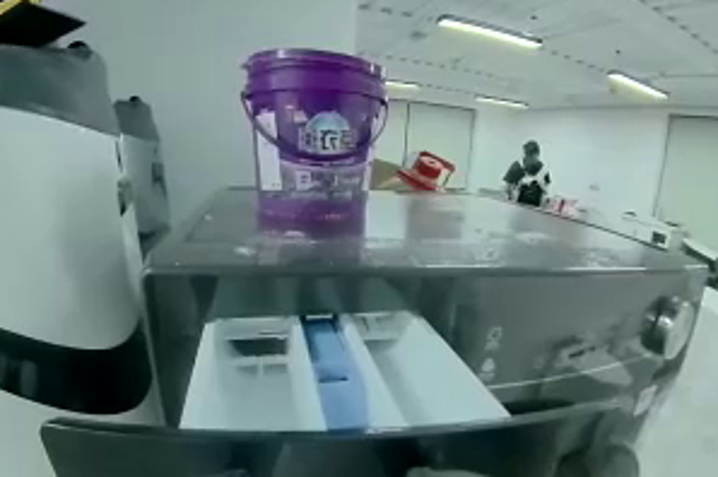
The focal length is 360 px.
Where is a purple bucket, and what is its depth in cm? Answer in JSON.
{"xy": [316, 109], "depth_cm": 35.5}
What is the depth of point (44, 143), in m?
0.32
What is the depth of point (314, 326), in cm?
24.4
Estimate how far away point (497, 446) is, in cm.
10.2
